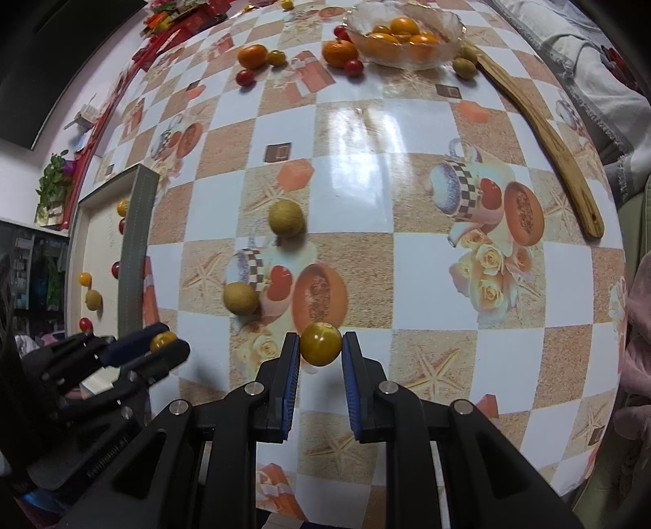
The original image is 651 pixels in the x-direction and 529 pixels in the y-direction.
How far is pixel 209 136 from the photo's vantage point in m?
0.227

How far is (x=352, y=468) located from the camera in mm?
154

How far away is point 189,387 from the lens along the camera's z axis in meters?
0.199

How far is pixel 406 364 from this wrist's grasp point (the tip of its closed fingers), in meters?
0.067

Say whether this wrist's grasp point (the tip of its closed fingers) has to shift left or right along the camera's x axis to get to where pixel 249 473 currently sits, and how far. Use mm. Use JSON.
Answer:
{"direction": "left", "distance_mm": 18}

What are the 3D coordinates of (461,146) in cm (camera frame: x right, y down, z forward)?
(11.5, -10.6, 15.8)

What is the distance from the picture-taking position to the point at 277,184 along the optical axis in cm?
19.5

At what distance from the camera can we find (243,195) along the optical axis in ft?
0.665

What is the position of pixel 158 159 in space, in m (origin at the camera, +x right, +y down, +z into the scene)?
(-0.210, -0.155, 0.250)

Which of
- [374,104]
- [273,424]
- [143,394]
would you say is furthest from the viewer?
[374,104]

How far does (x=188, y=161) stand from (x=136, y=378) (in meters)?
0.228

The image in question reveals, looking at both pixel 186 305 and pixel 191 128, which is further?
pixel 191 128

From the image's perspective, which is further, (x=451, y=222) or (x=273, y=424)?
(x=451, y=222)

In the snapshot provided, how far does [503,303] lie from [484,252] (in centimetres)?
3.9

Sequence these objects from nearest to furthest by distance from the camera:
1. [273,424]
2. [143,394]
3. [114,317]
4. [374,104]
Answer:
[273,424] < [143,394] < [374,104] < [114,317]

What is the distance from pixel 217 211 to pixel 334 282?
12.5cm

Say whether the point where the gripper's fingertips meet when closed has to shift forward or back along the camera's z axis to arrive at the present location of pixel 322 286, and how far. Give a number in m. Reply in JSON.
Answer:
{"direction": "forward", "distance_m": 0.047}

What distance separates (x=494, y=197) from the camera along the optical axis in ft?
0.487

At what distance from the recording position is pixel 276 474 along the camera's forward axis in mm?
167

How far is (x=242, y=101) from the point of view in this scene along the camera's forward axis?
22.2 cm

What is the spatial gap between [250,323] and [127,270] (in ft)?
0.504

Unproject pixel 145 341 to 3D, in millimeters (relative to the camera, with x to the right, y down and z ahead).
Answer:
(-123, 45, 142)

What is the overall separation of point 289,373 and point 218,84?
1.165 ft

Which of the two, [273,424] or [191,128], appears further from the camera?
[191,128]

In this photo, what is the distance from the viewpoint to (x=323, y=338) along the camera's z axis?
0.378 feet

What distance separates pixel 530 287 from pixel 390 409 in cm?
15.2

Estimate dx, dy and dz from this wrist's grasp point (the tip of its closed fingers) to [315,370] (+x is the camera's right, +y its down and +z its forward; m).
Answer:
(-0.004, 0.030, 0.042)
